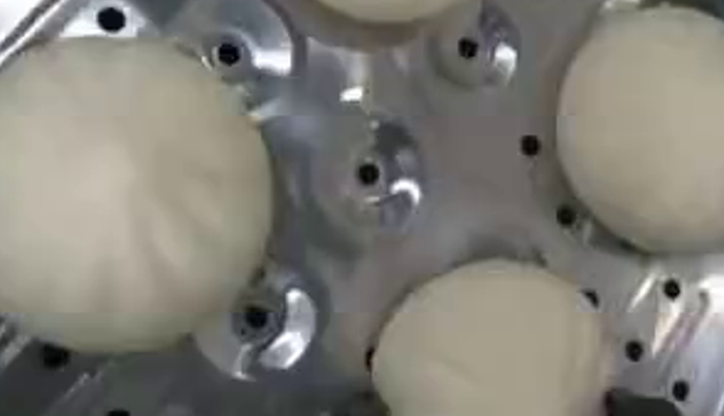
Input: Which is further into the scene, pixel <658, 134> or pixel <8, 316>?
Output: Pixel <658, 134> is the farther one.
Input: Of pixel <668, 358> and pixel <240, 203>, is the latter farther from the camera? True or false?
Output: false
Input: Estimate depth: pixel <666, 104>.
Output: Roughly 8.4 inches from the viewpoint.
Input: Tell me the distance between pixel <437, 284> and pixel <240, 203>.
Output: I get 2.3 inches.
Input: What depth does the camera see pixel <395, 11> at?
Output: 8.7 inches, roughly.
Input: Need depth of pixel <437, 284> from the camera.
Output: About 8.3 inches from the camera.
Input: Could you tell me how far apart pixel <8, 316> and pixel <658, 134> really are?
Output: Estimated: 6.6 inches.
